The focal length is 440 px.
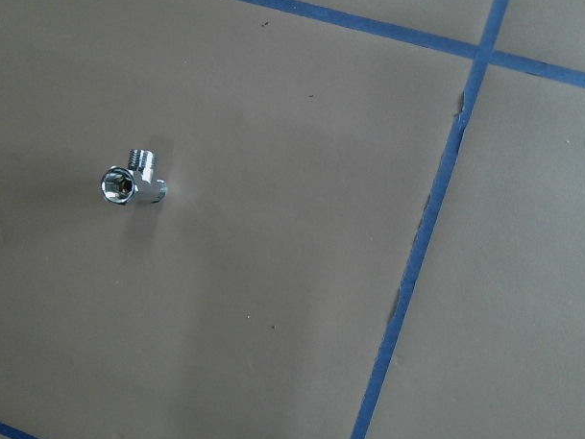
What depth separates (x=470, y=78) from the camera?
31.6 cm

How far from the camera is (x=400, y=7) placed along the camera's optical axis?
1.053 feet

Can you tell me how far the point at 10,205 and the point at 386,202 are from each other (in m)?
0.305

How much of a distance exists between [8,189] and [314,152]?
0.255m

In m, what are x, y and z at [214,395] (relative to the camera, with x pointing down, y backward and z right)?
(0.137, -0.347, -0.061)

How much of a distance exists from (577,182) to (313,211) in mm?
185

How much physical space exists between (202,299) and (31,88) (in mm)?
222

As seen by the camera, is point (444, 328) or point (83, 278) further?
point (83, 278)

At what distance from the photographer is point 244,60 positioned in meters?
0.337

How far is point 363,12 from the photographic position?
0.324 m

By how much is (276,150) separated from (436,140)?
0.117 metres

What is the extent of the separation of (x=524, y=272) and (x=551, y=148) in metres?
0.089

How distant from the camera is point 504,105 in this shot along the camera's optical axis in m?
0.314

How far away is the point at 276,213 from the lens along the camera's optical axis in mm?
337

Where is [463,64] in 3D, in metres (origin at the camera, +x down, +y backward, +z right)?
(-0.110, -0.317, 0.122)

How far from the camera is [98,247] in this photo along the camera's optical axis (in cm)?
35.6

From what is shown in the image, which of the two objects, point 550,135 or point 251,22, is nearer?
point 550,135

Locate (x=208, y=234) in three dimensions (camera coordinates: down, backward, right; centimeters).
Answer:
(1.2, -34.4, -6.5)

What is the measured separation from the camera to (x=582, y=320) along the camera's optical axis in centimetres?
31.1

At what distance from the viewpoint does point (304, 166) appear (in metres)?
0.333

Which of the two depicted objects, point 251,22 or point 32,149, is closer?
point 251,22
